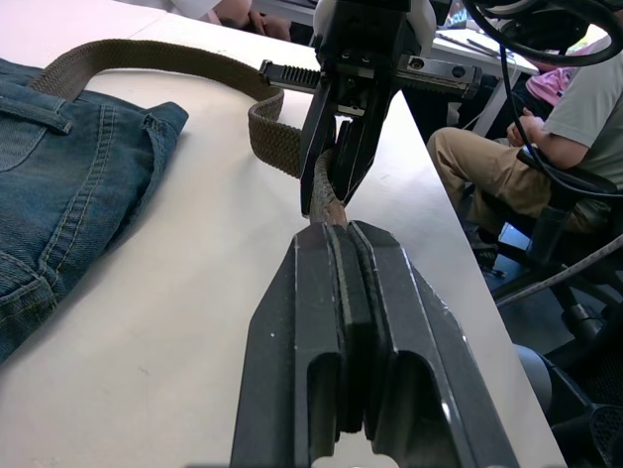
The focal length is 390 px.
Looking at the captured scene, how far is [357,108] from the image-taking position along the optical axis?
20.6cm

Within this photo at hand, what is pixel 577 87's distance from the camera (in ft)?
2.849

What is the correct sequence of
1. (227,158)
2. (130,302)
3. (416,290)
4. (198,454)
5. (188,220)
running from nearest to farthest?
(416,290) → (198,454) → (130,302) → (188,220) → (227,158)

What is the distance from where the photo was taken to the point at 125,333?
0.580ft

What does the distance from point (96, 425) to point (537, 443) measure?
0.195 metres

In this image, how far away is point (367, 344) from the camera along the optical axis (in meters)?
0.062

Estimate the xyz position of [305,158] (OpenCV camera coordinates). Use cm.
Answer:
(-0.3, -3.9, 20.0)

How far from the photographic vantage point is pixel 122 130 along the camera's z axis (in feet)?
0.938

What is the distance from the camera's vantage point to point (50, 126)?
0.269 meters

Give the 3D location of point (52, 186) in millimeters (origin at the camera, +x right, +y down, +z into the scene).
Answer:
(-152, -28, 225)

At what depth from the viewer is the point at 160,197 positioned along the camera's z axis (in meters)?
0.256

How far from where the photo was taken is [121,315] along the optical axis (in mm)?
183

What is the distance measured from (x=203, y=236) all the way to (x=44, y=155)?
0.400 ft

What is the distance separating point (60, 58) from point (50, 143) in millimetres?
127

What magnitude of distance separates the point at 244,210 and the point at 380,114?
0.371 ft

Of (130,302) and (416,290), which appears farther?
(130,302)

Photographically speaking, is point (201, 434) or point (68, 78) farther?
point (68, 78)
